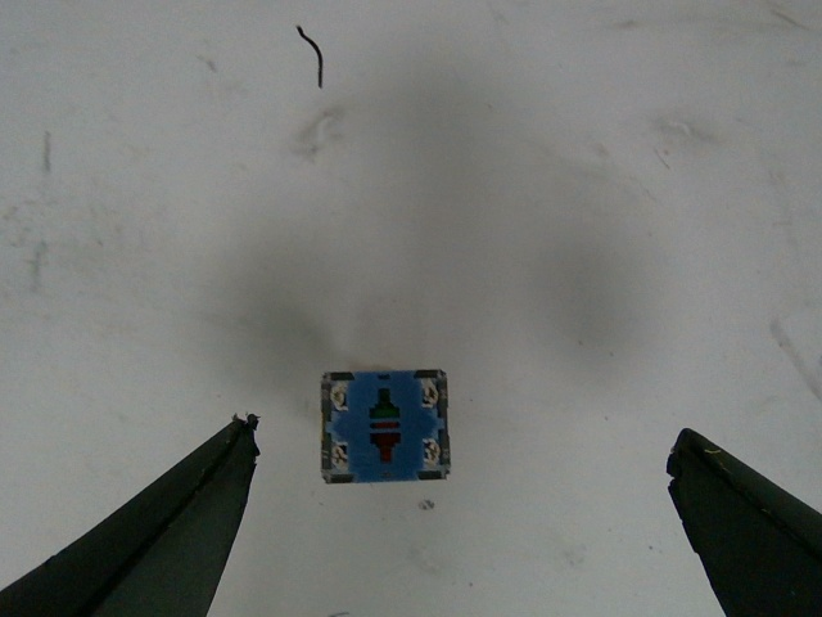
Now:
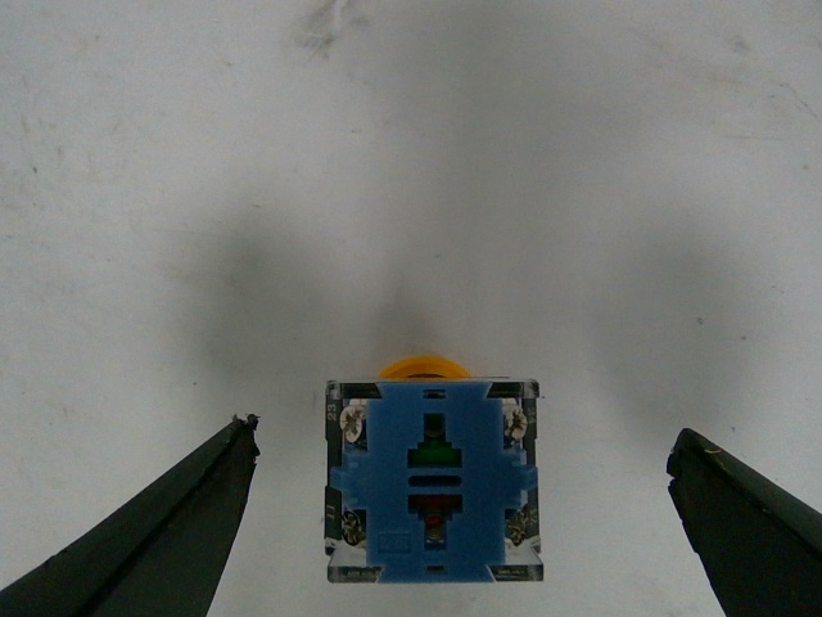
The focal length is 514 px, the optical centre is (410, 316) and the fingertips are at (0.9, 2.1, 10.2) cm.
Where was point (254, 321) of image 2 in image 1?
[263, 349]
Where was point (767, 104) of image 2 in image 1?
[621, 191]
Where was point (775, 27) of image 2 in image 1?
[625, 139]
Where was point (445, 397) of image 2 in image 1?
[390, 378]
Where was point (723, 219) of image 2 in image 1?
[594, 271]
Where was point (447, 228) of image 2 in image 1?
[401, 281]
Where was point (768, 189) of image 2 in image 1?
[625, 250]
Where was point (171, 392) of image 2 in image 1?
[201, 403]
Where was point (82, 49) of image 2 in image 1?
[136, 158]
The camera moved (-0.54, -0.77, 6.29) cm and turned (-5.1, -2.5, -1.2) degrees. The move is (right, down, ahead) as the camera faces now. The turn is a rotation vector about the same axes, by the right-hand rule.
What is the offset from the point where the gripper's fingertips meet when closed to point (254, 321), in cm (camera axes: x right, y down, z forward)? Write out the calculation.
Same point in image 1: (263, 349)
Lens distortion: small
With the camera's turn undone = (263, 349) rotated by (5.1, 2.5, 1.2) degrees = (287, 300)
Parallax in x = 287 - 254 = 33 px
Pixels from centre = 287 - 410 = -123 px
Depth = (focal length * move right - pixels from centre * move ahead) / parallax = (514 * (-0.54) - (-123) * 6.29) / 33 = (-277.56 - (-773.67)) / 33 = 496.11 / 33 = 15.0 cm
Right of the camera = (x - centre x) * depth / focal length = (254 - 410) * 15.0 / 514 = -4.6 cm
Down from the camera = (y - centre y) * depth / focal length = (321 - 316) * 15.0 / 514 = 0.1 cm
Offset = (right, down, depth) - fingertips = (-4.6, 0.1, 15.0) - (0.9, 2.1, 10.2) = (-5.5, -2.0, 4.8) cm
If I closed now, would that point be between the fingertips? no
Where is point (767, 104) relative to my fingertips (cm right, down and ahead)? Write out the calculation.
Same point in image 1: (621, 191)
Lens distortion: small
With the camera's turn undone = (621, 191) rotated by (5.1, 2.5, 1.2) degrees = (657, 143)
Parallax in x = 657 - 767 = -110 px
Pixels from centre = 657 - 410 = 247 px
Depth = (focal length * move right - pixels from centre * move ahead) / parallax = (514 * (-0.54) - 247 * 6.29) / (-110) = (-277.56 - 1553.63) / (-110) = -1831.19 / (-110) = 16.6 cm
Right of the camera: about 11.7 cm
Down from the camera: about -6.9 cm
Offset = (right, down, depth) - fingertips = (11.7, -6.9, 16.6) - (0.9, 2.1, 10.2) = (10.8, -9.0, 6.4) cm
If I closed now, would that point be between the fingertips? no
